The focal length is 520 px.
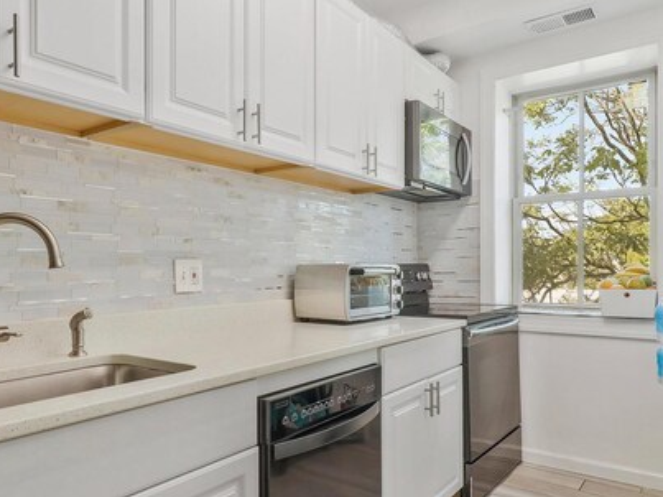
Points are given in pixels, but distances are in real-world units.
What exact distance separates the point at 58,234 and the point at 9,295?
225mm

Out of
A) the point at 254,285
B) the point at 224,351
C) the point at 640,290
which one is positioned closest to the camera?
the point at 224,351

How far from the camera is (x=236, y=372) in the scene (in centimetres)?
124

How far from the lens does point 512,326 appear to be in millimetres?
2989

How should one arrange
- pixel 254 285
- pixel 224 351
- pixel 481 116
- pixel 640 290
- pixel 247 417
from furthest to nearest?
pixel 481 116
pixel 640 290
pixel 254 285
pixel 224 351
pixel 247 417

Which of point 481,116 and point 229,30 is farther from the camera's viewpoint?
point 481,116

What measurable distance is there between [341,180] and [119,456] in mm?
1727

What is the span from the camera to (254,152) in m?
1.85

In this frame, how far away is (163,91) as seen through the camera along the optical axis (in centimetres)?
154

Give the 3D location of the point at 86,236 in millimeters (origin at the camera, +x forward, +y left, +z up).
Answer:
(1627, 767, 36)

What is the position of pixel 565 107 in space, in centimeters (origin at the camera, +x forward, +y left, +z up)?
(335, -145, 87)

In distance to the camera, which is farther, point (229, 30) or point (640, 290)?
point (640, 290)

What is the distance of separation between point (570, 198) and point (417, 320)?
1.46m

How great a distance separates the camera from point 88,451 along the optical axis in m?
0.95

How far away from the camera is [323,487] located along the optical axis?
1495 mm

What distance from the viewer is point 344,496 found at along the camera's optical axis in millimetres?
1578

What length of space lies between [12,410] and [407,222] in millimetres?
2751

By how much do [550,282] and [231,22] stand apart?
2471mm

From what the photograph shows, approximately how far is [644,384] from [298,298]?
1.89m

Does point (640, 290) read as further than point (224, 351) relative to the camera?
Yes

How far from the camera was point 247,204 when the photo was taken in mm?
2224

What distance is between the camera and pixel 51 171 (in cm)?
156

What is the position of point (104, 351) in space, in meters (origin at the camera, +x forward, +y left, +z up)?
(1.58, 0.70, -0.32)
